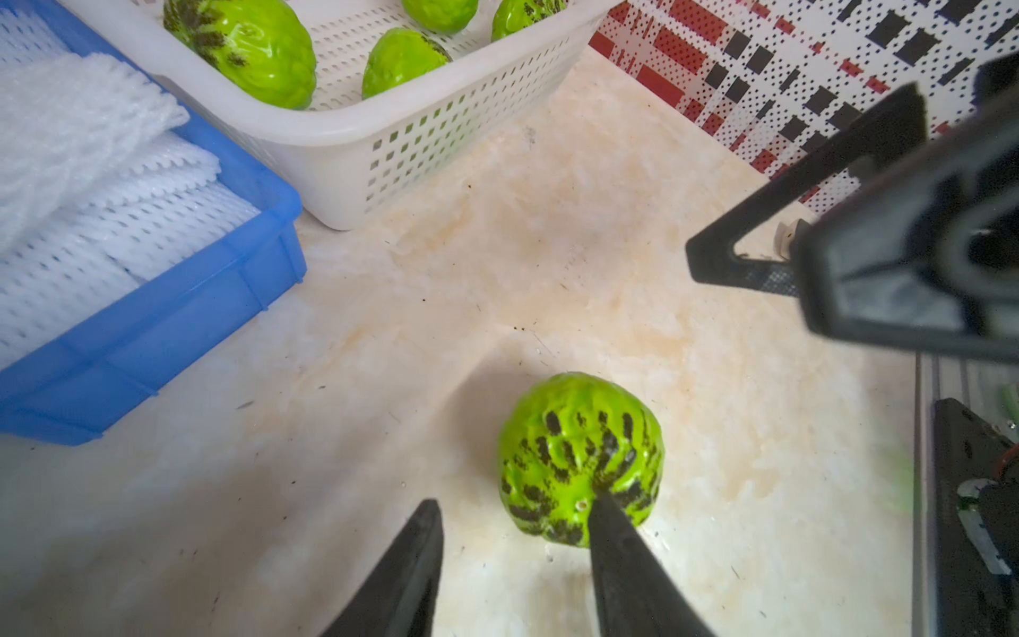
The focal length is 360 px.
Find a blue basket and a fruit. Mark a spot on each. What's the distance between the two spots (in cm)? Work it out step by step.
Blue basket: at (101, 366), depth ≈ 13.0 cm
Fruit: at (581, 443), depth ≈ 13.9 cm
Gap in the image plane ≈ 17.9 cm
Depth gap = 13.9 - 13.0 = 0.9 cm
Distance = √(gap in the image plane² + depth gap²) = √(17.9² + 0.9²) = 17.9 cm
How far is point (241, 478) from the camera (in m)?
0.162
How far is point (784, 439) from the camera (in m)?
0.250
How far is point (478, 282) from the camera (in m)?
0.243
